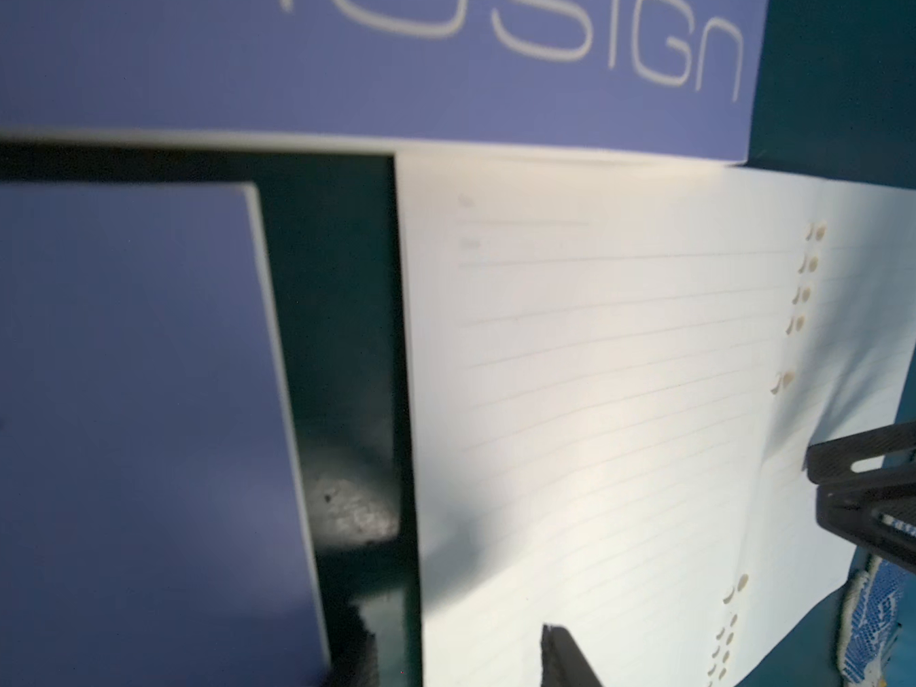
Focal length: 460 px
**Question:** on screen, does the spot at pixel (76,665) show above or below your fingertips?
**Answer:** below

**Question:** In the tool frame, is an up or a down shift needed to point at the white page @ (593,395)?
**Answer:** up

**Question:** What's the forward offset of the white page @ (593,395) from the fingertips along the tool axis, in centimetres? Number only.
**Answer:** 3.4

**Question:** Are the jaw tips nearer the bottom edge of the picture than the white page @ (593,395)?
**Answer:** yes

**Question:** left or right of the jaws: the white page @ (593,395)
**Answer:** right

